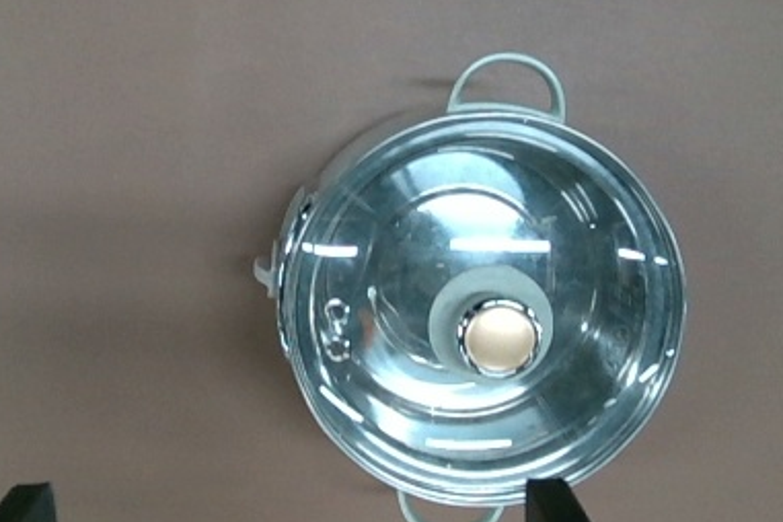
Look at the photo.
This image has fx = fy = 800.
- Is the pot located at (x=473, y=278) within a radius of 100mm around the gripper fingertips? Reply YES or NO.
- NO.
